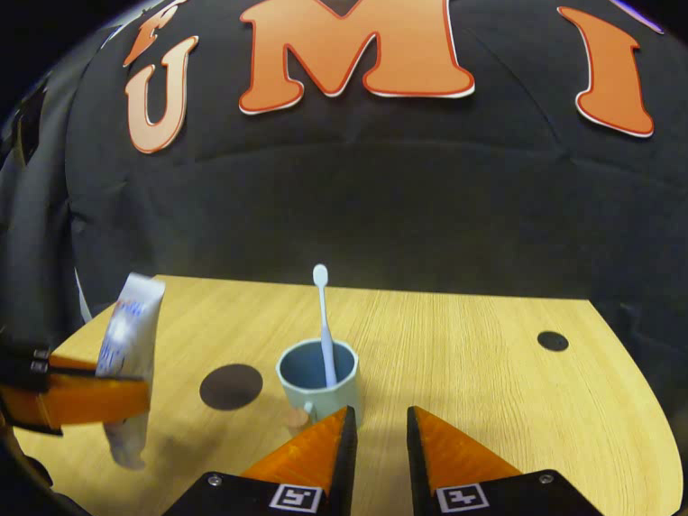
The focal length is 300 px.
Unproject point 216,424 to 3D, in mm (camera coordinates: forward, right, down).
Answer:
(274, -163, 219)

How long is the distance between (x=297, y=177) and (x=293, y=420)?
406 millimetres

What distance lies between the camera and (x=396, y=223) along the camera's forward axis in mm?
462

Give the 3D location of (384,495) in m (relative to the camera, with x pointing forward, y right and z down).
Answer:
(0.177, 0.029, 0.241)

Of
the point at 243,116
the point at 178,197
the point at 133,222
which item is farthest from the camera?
the point at 133,222

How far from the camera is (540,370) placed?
0.296m

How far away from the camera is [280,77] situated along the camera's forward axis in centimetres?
36.9

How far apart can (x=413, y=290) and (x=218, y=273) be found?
46.1 centimetres

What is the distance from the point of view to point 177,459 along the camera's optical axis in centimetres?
21.3

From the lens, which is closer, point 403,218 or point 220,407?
point 220,407

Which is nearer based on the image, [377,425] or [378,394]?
[377,425]

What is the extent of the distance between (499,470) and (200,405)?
0.369m

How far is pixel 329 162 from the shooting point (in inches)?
17.22

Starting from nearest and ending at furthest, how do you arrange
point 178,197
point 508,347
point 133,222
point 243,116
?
point 508,347
point 243,116
point 178,197
point 133,222

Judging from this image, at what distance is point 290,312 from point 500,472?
47.4cm

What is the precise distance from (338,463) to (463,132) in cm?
42.5

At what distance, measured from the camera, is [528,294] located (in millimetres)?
456

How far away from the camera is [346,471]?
0.078 meters

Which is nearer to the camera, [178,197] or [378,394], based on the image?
[378,394]

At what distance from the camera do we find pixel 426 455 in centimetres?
8.2

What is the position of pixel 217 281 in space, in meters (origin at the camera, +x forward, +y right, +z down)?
(0.678, -0.316, 0.060)

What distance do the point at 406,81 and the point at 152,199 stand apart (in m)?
0.634

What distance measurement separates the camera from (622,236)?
0.319 metres
